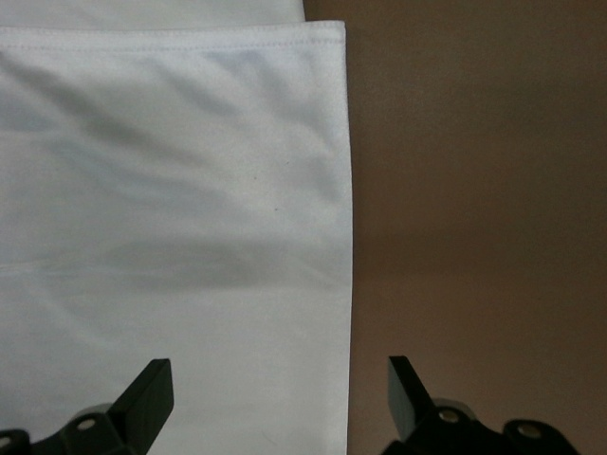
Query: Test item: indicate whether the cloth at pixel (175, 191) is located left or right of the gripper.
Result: left
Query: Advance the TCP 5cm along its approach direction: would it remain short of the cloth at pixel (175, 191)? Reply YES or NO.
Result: YES
